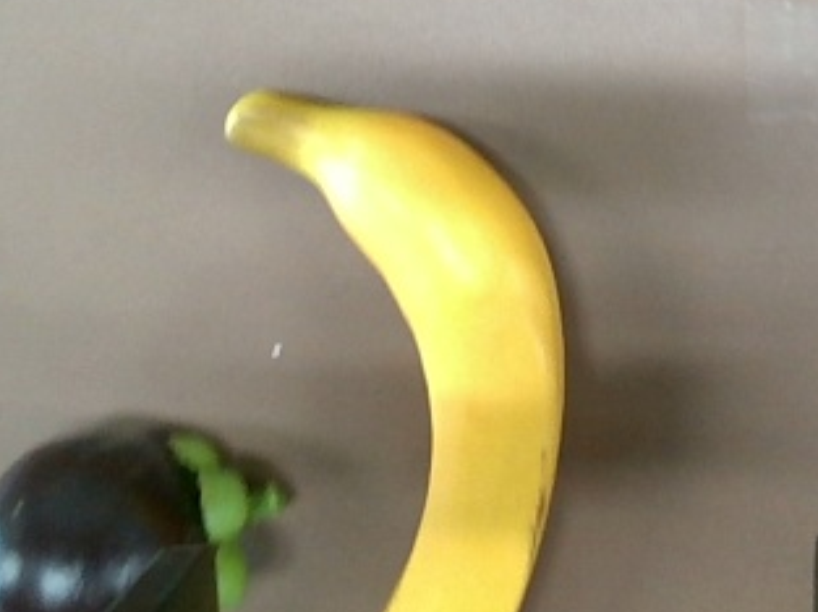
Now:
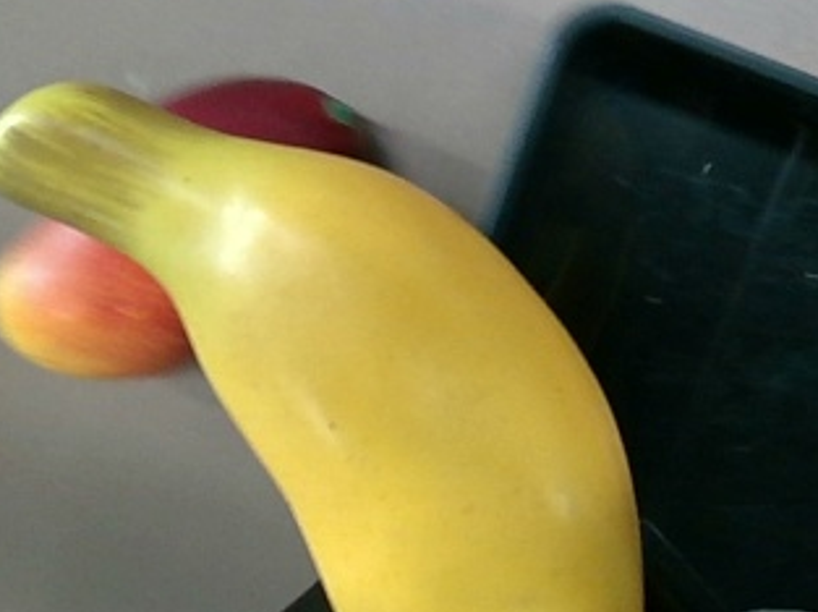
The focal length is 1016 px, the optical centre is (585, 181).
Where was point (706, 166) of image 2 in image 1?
out of view
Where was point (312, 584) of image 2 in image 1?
on the gripper
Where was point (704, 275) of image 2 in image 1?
out of view
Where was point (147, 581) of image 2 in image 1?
out of view
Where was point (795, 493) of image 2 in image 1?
out of view
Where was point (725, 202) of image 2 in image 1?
out of view
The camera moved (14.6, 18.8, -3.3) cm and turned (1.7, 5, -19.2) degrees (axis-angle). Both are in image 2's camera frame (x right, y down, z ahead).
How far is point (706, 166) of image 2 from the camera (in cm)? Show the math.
Match in image 1: out of view, so can't triangulate
Depth ≈ 31.8 cm
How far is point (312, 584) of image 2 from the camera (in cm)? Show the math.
Match in image 1: it moves with the camera, so can't triangulate
Depth ≈ 14.5 cm
